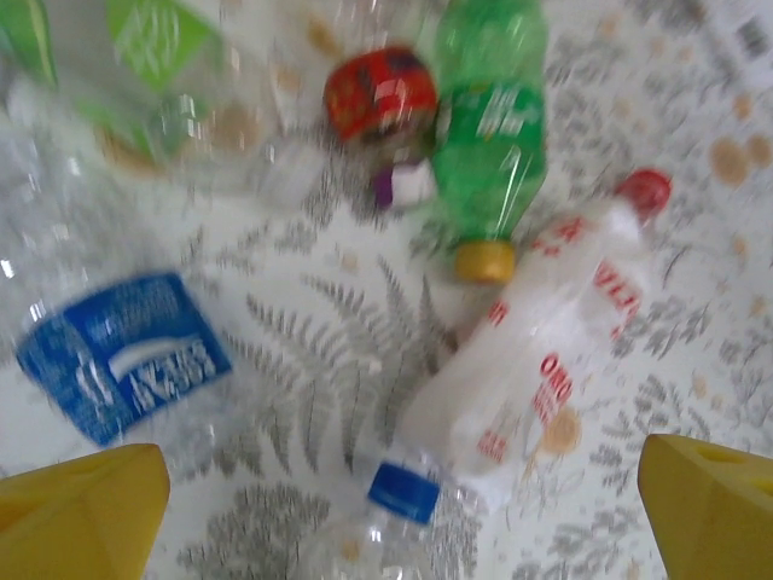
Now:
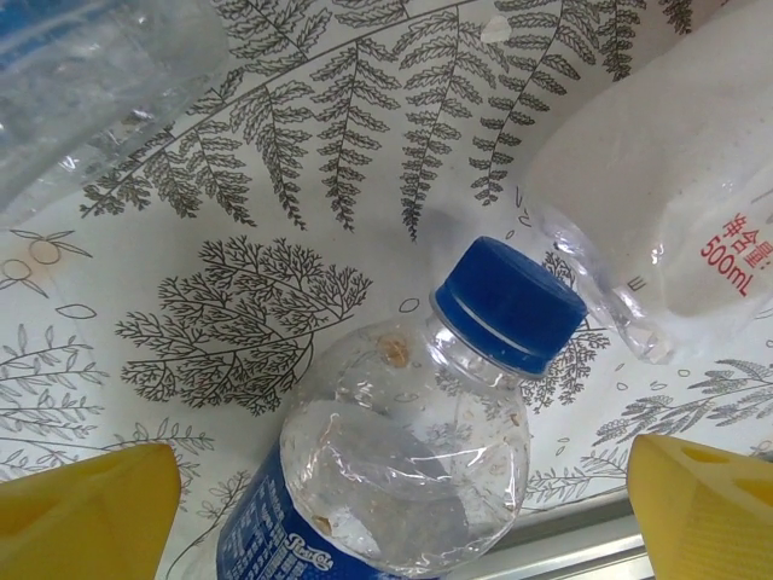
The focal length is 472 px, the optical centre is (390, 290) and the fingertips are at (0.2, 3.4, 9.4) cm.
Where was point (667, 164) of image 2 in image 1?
[449, 412]
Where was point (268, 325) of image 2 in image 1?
[270, 541]
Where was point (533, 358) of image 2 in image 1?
[420, 512]
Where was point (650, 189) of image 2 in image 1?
[445, 423]
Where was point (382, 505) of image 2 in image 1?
out of view
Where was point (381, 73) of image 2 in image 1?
[326, 392]
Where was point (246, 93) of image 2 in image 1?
[263, 411]
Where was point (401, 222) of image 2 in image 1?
[343, 465]
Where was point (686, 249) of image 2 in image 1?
[468, 446]
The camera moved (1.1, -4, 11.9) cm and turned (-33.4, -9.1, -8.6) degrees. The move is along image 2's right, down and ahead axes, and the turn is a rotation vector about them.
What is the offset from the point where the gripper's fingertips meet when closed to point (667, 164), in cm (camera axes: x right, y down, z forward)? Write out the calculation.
Same point in image 1: (449, 412)
Lens distortion: small
With the camera's turn undone = (449, 412) rotated by (33.4, 9.1, 8.6) degrees = (533, 143)
Disparity in x = 533 − 667 = -134 px
Pixels from centre = 533 − 390 = 143 px
Depth = (focal length × move right − pixels from centre × move ahead) ÷ disparity = (472 × 1.1 − 143 × 11.9) ÷ (-134) = (519.2 − 1701.7) ÷ (-134) = -1182.5 ÷ (-134) = 8.8 cm
Right of the camera = (x − centre x) × depth ÷ focal length = (667 − 390) × 8.8 ÷ 472 = 5.2 cm
Down from the camera = (y − centre y) × depth ÷ focal length = (164 − 290) × 8.8 ÷ 472 = -2.3 cm
From the fingertips = (right, down, depth) − fingertips = (5.2, -2.3, 8.8) − (0.2, 3.4, 9.4) = (5.0, -5.7, -0.6) cm
Between the fingers? no
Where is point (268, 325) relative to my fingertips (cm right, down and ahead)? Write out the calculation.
Same point in image 1: (270, 541)
Lens distortion: small
With the camera's turn undone = (270, 541) rotated by (33.4, 9.1, 8.6) degrees = (345, 231)
Disparity in y = 231 − 325 = -94 px
Pixels from centre = 231 − 290 = -59 px
Depth = (focal length × move down − pixels from centre × move ahead) ÷ disparity = (472 × (-4) − (-59) × 11.9) ÷ (-94) = (-1888 − (-702.1)) ÷ (-94) = -1185.9 ÷ (-94) = 12.6 cm
Right of the camera = (x − centre x) × depth ÷ focal length = (268 − 390) × 12.6 ÷ 472 = -3.3 cm
Down from the camera = (y − centre y) × depth ÷ focal length = (325 − 290) × 12.6 ÷ 472 = 0.9 cm
From the fingertips = (right, down, depth) − fingertips = (-3.3, 0.9, 12.6) − (0.2, 3.4, 9.4) = (-3.5, -2.5, 3.2) cm
Between the fingers? no
